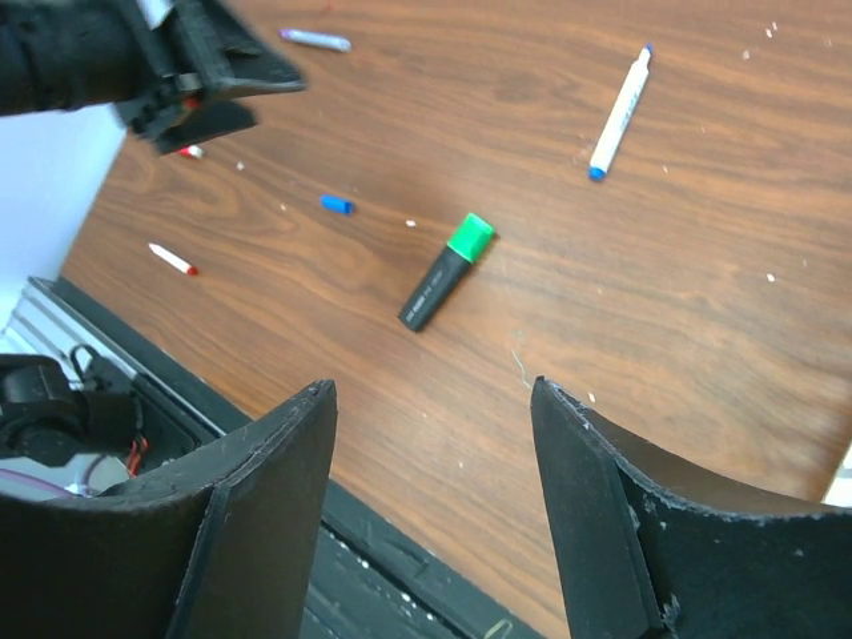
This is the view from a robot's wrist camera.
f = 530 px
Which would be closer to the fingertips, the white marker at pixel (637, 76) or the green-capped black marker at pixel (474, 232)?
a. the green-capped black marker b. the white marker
a.
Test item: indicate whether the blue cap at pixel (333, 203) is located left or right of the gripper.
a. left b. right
a.
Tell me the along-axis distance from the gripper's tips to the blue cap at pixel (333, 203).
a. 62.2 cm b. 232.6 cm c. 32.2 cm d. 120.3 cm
c.
